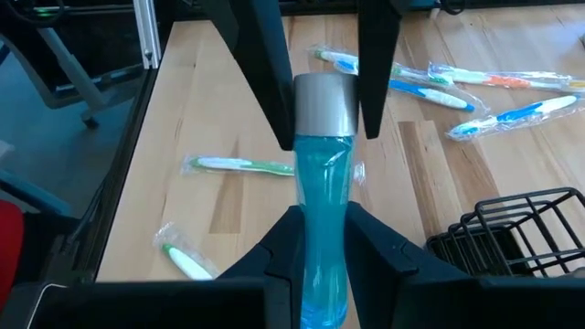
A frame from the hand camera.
- Pushing the blue tube located at [324, 152] away from the toothbrush located at [472, 128]: left or right, camera view?
- Left.
- If the gripper and the toothbrush located at [472, 128] were listed in the camera's left-to-right order, would the toothbrush located at [472, 128] come first?
- No.
- If a waterline drawn on the image rose steadily from its bottom edge, which of the small blue bottle located at [325, 100] or the blue tube located at [324, 152] would it reach last?
- The small blue bottle.
- With y measured upward from the image's bottom edge, is the y of the blue tube located at [324, 152] greater than the y of the small blue bottle located at [325, 100]?
- No.
